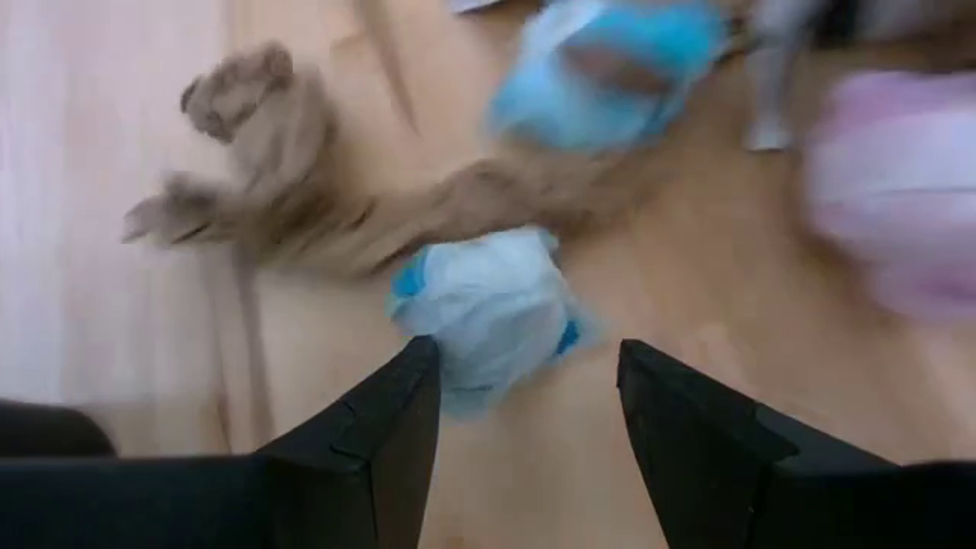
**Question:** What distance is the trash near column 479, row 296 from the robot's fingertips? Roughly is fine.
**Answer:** 0.02 m

